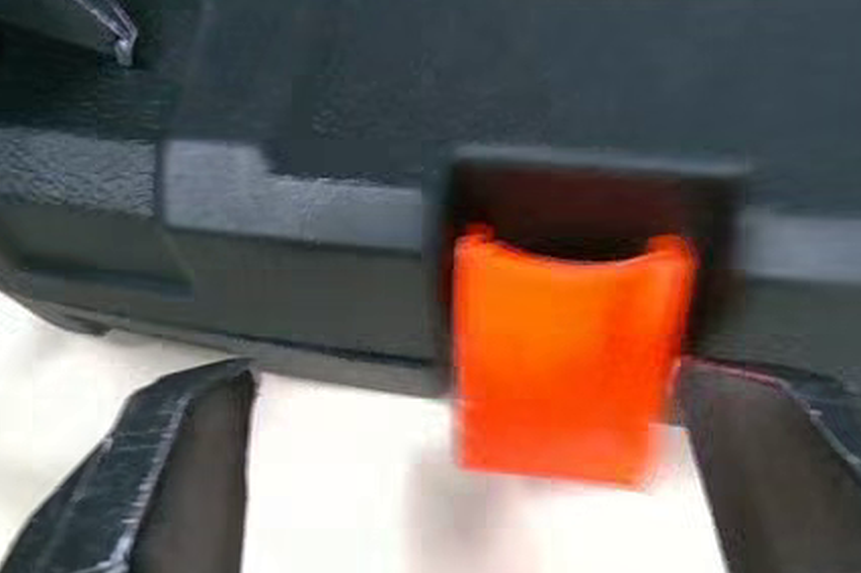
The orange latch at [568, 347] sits 109 mm from the camera.
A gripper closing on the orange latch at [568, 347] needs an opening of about 31 mm.
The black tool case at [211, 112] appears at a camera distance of 114 mm.
